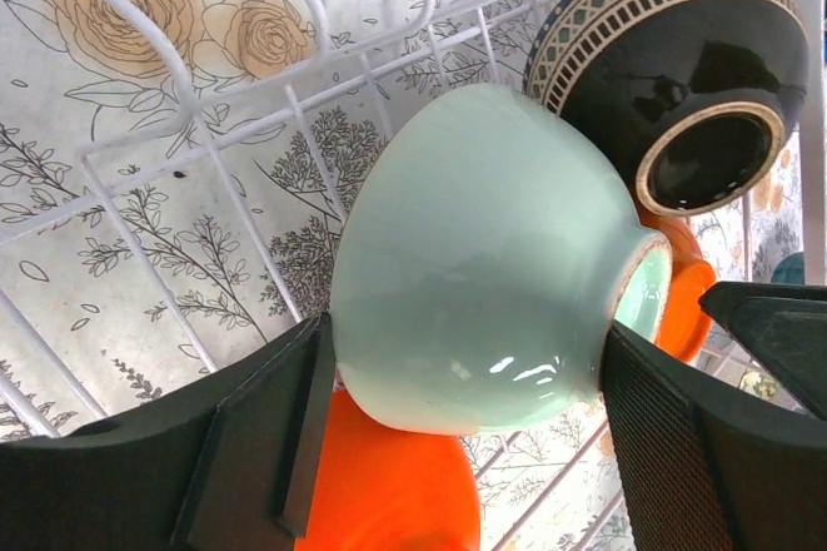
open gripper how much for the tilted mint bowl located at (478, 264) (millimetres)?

99mm

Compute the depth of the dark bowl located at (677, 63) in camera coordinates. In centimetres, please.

17.3cm

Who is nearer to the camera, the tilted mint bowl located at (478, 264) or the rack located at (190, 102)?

the tilted mint bowl

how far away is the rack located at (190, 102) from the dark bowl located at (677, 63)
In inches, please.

6.2in

